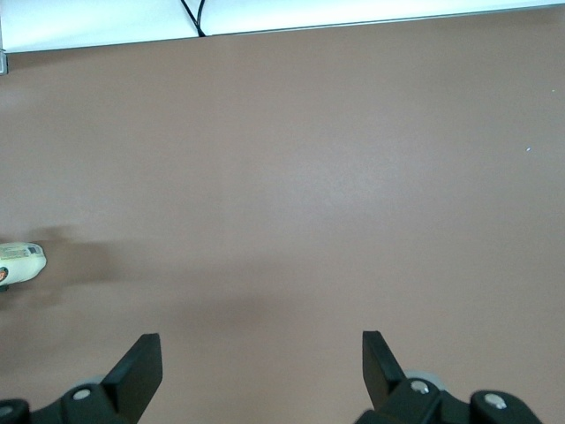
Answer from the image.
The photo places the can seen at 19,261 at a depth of 60.2 centimeters.
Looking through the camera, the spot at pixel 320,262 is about 64.9 centimeters away.
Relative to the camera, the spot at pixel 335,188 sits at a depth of 64.8 centimeters.
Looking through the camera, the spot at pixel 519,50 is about 63.9 centimeters away.
